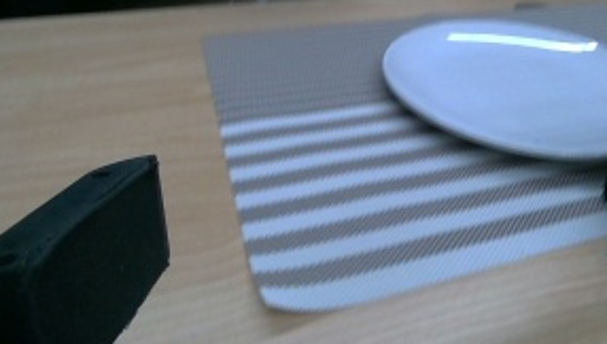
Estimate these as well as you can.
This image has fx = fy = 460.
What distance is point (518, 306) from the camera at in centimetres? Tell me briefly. Around 19.2 cm.
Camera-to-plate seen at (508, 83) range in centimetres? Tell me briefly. The camera is 33.8 cm from the plate seen at (508, 83).
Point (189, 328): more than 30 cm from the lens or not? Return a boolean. False
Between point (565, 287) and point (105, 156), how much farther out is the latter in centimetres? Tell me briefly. Just about 8.0 cm.
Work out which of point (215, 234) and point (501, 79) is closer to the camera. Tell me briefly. I'd say point (215, 234).
